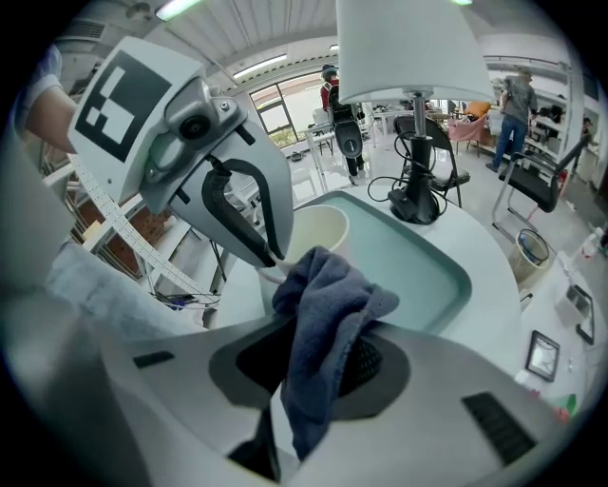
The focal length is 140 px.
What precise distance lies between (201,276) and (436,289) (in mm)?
1597

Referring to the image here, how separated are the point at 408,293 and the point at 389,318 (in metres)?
0.04

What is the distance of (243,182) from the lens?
1.44 meters

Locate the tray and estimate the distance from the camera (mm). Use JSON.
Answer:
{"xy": [419, 262], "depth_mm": 171}

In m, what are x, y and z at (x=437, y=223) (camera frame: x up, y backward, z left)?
(0.029, -0.195, -0.221)

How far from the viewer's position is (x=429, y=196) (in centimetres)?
19.7

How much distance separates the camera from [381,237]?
0.732ft

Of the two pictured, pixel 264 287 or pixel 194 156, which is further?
pixel 264 287

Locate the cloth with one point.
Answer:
(323, 313)

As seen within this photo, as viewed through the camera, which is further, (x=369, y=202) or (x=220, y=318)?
(x=369, y=202)

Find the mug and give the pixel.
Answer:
(318, 233)

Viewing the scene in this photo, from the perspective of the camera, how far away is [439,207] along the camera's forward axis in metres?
0.20

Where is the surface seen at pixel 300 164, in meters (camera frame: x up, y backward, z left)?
(1.762, -3.096, 0.170)

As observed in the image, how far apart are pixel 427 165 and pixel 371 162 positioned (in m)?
2.53

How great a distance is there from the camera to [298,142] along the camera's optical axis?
360.3cm

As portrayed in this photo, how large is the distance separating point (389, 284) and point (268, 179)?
182 millimetres

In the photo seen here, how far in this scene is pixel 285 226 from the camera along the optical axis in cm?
12.1

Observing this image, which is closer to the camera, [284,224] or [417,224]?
[284,224]

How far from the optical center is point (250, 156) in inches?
3.66

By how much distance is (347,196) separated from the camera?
32.5 cm
